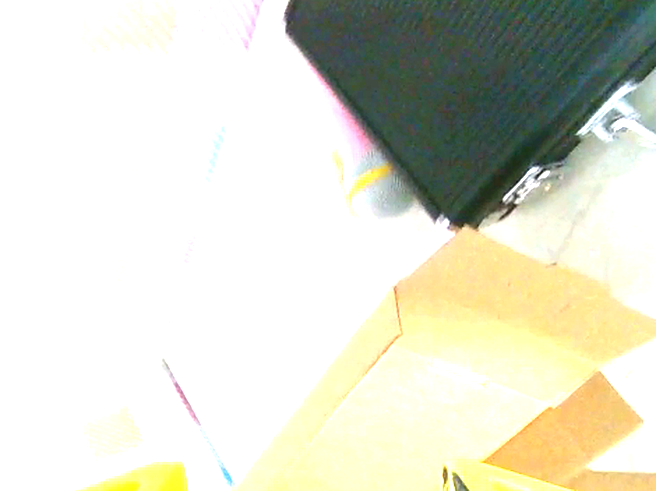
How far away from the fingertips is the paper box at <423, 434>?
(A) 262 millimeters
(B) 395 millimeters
A
